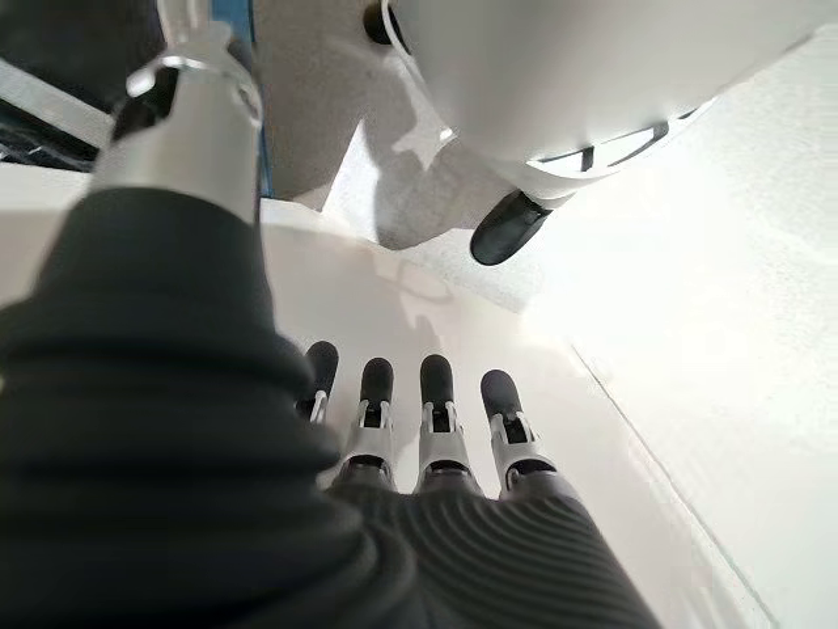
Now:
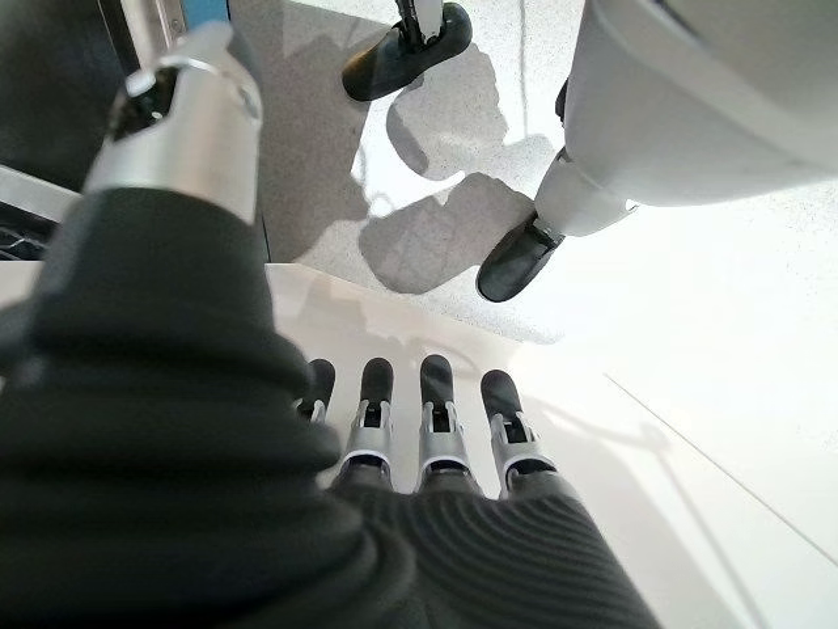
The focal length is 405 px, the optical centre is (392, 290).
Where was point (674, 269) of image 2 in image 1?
[661, 253]
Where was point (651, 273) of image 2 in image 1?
[637, 254]
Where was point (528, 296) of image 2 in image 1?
[516, 261]
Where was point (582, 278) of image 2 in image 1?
[570, 251]
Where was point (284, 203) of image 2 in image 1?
[293, 143]
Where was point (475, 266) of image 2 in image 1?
[471, 229]
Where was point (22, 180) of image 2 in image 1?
[43, 90]
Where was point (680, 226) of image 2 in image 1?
[674, 211]
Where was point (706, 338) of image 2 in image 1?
[678, 323]
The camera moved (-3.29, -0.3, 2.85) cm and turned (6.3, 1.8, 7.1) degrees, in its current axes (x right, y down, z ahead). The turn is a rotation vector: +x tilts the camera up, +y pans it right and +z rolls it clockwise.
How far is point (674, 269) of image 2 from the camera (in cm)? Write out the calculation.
In image 1: (661, 253)
Lens distortion: too large to triangulate
Estimated depth ≈ 55.9 cm
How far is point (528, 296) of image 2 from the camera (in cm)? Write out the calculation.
In image 1: (516, 261)
Lens distortion: small
Corrected for the turn = (516, 261) rotated by (-6.3, -1.8, -7.1) degrees = (500, 291)
Parallax in x = 500 - 528 = -28 px
Pixels from centre = 500 - 392 = 108 px
Depth = (focal length * move right - pixels from centre * move ahead) / parallax = (405 * (-3.29) - 108 * 2.85) / (-28) = (-1332.45 - 307.8) / (-28) = -1640.25 / (-28) = 58.6 cm
